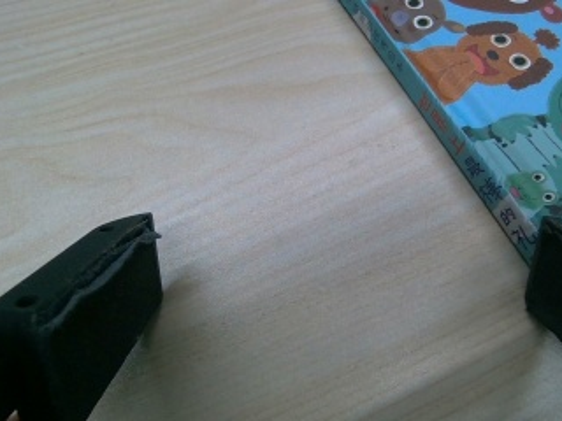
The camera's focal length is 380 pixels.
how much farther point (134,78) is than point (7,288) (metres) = 0.03
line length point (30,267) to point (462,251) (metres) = 0.12
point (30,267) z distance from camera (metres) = 0.11
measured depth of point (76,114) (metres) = 0.13
